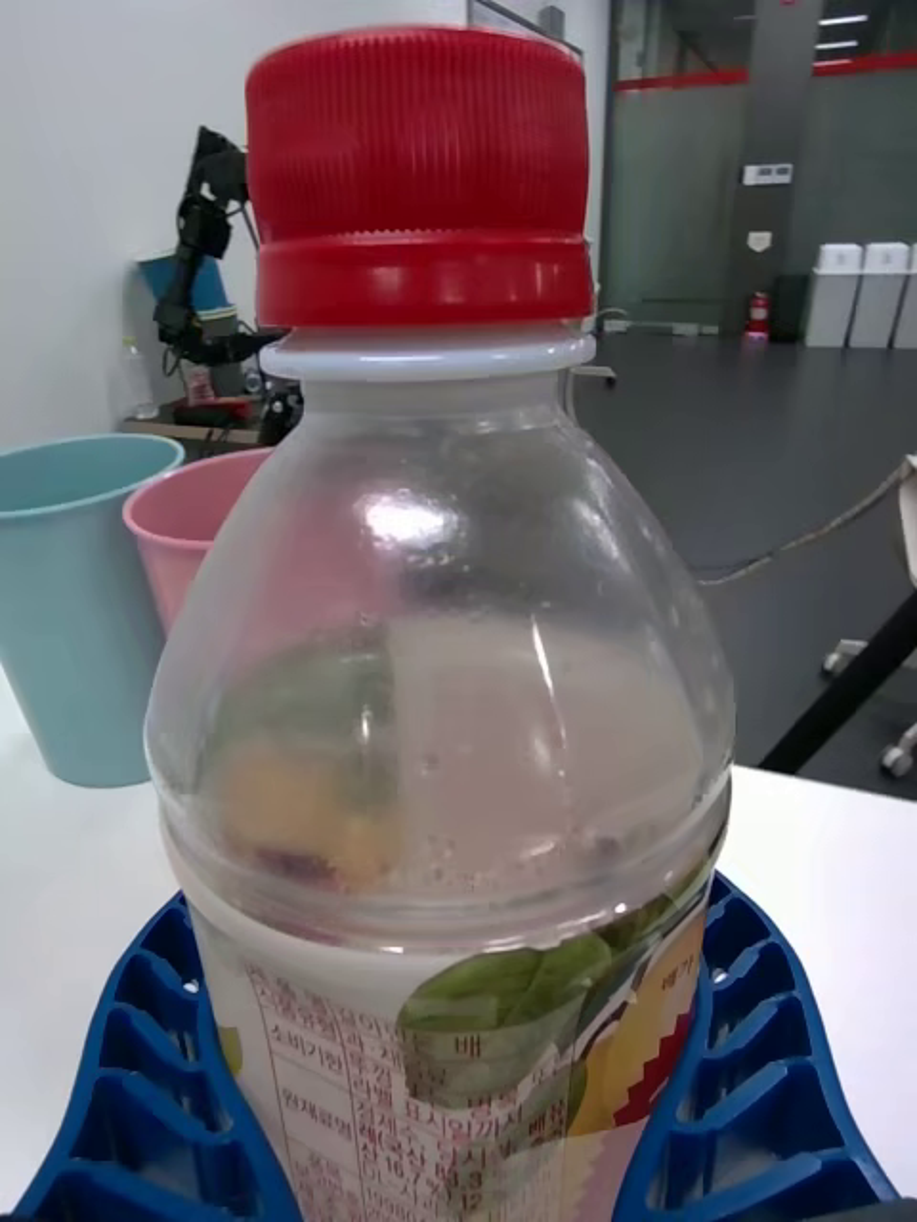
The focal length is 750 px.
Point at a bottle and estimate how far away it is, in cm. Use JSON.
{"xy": [134, 388], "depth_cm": 198.4}
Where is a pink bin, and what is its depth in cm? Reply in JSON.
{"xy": [157, 516], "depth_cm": 47.7}
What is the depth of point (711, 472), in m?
3.447
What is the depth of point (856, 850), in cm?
47.0
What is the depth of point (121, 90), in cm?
179.9
